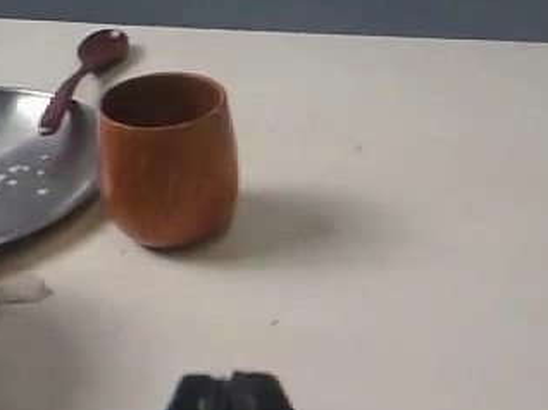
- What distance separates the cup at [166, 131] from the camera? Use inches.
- About 15.7 inches.
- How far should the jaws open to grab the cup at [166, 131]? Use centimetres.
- About 6.8 centimetres.
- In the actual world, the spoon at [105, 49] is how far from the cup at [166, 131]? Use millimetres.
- About 281 millimetres.
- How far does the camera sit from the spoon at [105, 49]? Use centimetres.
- About 65.8 centimetres.
